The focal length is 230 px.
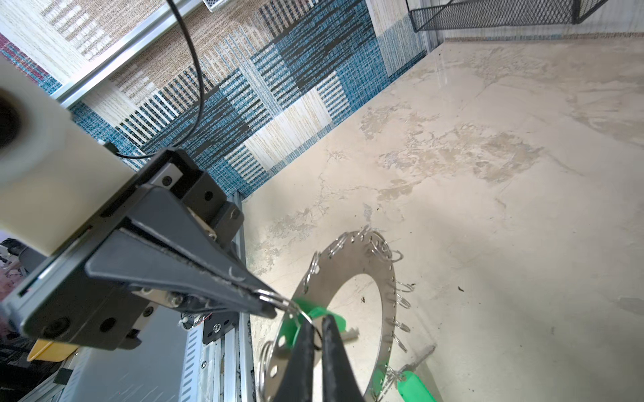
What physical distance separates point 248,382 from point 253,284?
0.302 m

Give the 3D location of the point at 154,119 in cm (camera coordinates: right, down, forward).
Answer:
(-40.5, -18.4, 55.9)

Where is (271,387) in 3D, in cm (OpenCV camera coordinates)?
(-2.1, 7.7, 9.8)

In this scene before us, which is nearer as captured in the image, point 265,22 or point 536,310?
point 536,310

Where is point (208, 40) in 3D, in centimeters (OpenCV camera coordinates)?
(-25.1, -33.8, 51.4)

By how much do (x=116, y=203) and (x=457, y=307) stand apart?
0.300 metres

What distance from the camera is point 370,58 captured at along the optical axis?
646 millimetres

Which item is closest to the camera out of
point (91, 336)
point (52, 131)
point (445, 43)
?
point (52, 131)

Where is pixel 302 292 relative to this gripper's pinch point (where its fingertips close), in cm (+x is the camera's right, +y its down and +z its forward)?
(-0.7, -0.8, 1.4)

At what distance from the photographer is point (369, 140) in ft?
1.679

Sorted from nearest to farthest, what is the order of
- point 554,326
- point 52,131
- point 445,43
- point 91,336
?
point 52,131 → point 91,336 → point 554,326 → point 445,43

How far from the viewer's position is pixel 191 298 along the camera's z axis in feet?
0.428

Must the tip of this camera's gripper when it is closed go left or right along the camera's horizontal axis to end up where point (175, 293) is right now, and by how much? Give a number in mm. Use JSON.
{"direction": "left", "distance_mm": 79}

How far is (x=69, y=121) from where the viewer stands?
0.282 ft

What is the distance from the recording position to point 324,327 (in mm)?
84

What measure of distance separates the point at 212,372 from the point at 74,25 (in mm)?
655

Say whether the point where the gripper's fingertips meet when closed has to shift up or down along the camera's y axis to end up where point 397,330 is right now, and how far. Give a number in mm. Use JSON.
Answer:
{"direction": "down", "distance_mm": 89}

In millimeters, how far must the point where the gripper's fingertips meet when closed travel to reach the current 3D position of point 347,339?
216

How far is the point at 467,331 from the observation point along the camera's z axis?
22.4 cm

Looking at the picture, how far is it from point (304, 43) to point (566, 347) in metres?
0.668

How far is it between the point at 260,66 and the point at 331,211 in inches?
15.92

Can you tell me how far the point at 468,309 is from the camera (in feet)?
0.767

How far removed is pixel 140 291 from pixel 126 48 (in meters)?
0.576

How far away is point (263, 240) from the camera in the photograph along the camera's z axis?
48.8 cm

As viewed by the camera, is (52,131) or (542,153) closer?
(52,131)

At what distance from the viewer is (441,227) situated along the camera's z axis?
11.90 inches

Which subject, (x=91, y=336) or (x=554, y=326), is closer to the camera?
(x=91, y=336)
